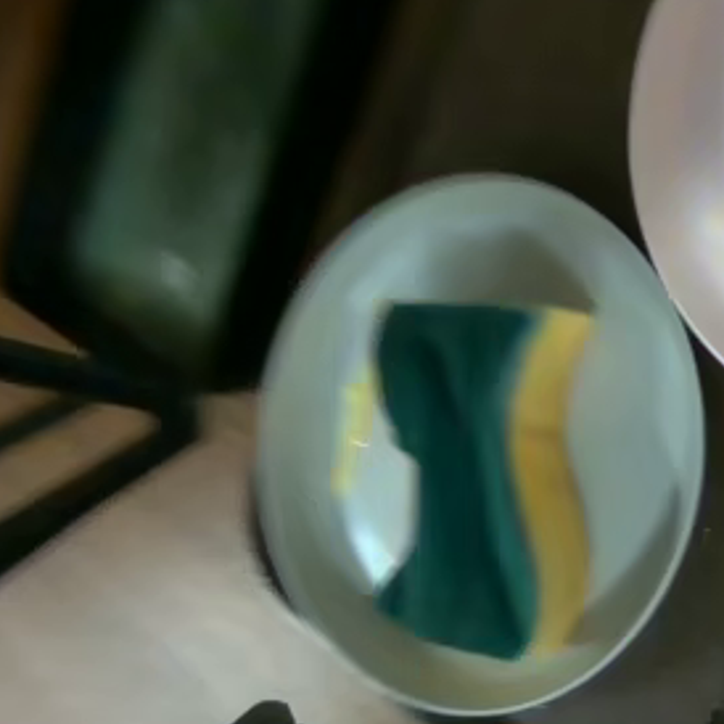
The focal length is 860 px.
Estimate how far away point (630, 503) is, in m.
0.287
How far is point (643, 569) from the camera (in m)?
0.282
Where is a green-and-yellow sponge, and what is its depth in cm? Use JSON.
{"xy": [484, 593], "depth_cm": 27.3}
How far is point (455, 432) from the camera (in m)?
0.283
